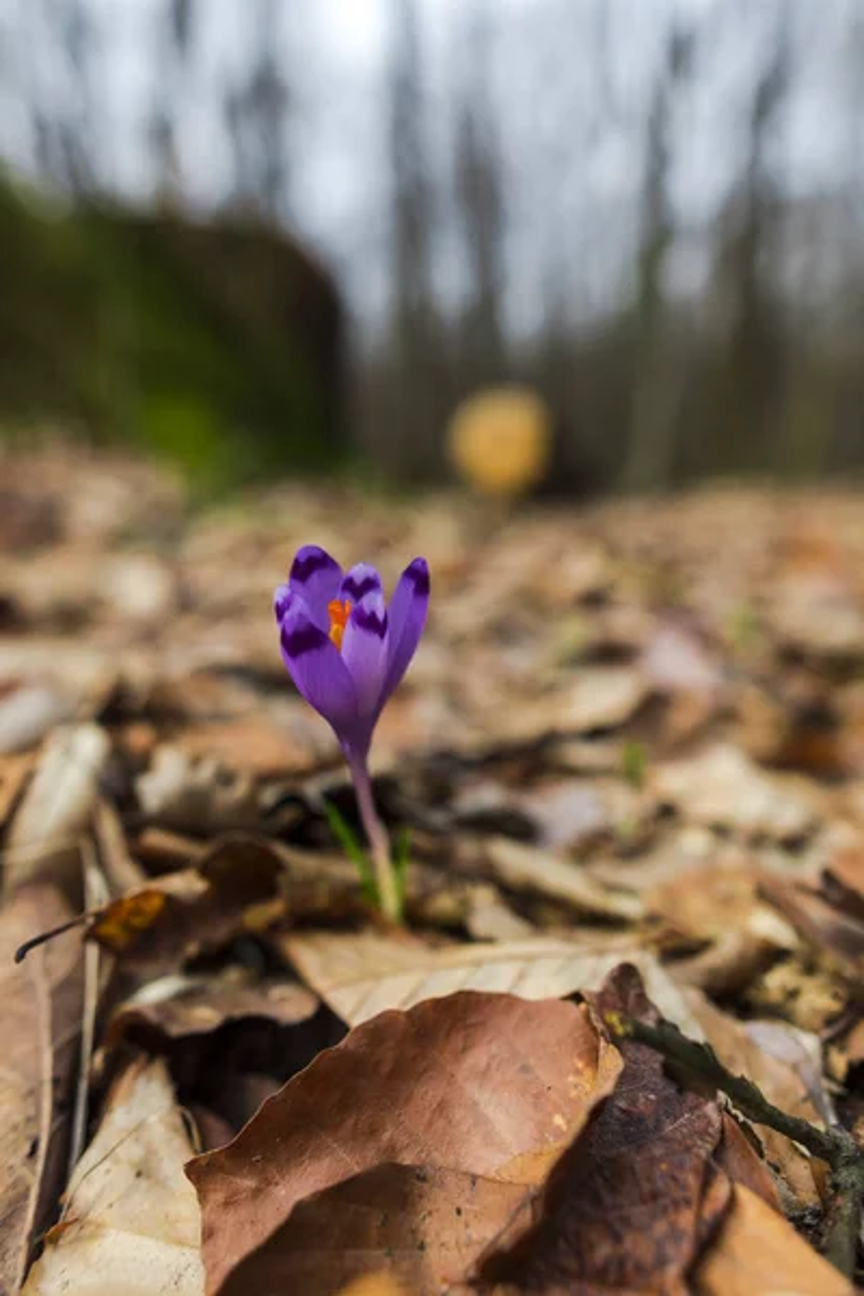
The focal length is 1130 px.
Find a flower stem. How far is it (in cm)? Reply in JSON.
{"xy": [376, 841], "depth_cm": 28.2}
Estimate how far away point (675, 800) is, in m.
0.41
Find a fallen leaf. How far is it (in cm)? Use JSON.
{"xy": [405, 1119], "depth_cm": 20.9}
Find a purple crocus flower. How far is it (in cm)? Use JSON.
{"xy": [353, 657], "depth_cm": 24.7}
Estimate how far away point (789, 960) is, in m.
0.29
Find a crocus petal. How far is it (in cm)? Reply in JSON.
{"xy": [407, 623], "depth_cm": 25.0}
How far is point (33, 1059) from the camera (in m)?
0.24
